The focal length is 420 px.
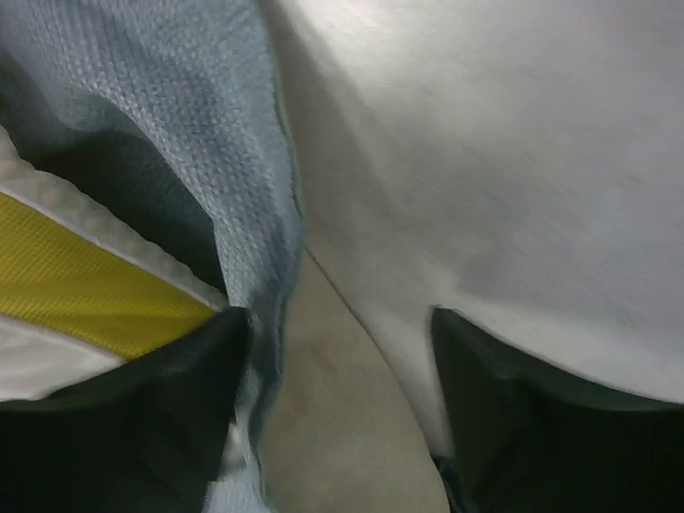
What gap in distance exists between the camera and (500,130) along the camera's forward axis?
10.8cm

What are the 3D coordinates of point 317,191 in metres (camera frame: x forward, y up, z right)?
(0.146, 0.022, -0.008)

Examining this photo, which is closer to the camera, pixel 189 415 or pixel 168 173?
pixel 189 415

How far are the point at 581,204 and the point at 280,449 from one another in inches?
4.80

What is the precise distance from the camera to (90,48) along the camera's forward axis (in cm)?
10.9

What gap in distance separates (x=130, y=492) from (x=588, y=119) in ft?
0.396

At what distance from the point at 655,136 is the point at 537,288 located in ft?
0.182

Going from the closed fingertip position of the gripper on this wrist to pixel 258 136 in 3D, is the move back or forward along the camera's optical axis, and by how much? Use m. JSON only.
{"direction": "back", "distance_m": 0.037}

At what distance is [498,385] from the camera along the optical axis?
0.271 feet

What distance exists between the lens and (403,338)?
0.176m

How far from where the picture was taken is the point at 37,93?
12.5 cm

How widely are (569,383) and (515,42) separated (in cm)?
7.4

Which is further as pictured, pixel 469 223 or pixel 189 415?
pixel 469 223

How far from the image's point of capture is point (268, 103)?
108 mm

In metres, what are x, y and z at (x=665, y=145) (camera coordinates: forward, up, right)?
(0.096, 0.025, 0.075)

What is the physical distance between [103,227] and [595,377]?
0.174m

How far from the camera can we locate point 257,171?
116 mm

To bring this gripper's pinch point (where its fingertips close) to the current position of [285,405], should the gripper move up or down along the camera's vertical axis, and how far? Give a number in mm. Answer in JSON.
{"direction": "down", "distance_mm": 34}

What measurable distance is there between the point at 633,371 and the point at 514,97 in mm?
100

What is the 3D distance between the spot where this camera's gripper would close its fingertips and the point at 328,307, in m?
0.015

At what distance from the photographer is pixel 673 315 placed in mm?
119

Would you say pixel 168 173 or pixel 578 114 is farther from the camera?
pixel 168 173

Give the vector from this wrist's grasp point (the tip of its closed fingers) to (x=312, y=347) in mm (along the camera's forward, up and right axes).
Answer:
(8, -16, -7)

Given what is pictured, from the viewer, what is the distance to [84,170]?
14.4 centimetres

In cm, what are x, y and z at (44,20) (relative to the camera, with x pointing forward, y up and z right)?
(11.0, 6.2, -7.8)
